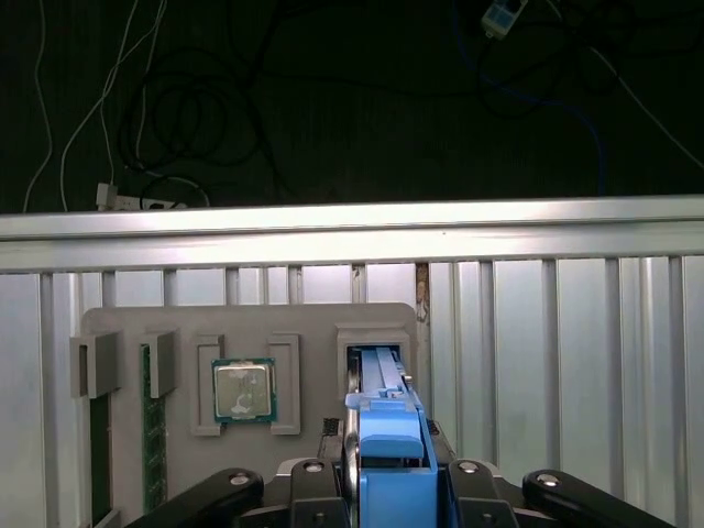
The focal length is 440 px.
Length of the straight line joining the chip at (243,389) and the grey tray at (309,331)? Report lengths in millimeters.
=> 51 mm.
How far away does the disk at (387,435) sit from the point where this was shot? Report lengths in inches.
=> 4.6 in.
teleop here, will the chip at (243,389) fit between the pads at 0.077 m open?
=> Yes.
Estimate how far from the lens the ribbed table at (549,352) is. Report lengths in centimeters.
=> 27.3 cm.
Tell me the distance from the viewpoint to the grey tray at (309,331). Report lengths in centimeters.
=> 26.5 cm.
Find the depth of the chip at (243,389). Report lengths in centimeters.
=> 25.4 cm.
